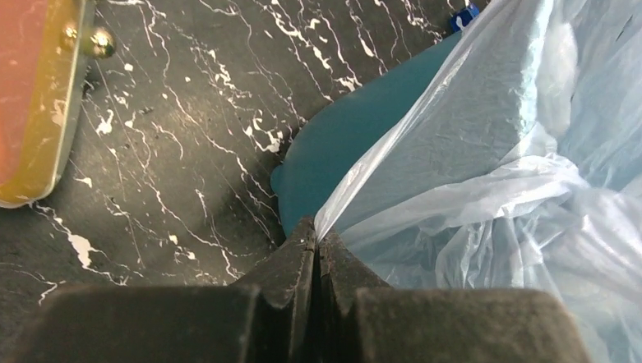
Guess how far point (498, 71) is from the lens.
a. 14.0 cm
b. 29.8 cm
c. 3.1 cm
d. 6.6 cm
a
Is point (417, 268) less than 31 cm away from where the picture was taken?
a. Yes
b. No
a
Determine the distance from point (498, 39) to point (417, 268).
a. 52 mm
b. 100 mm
b
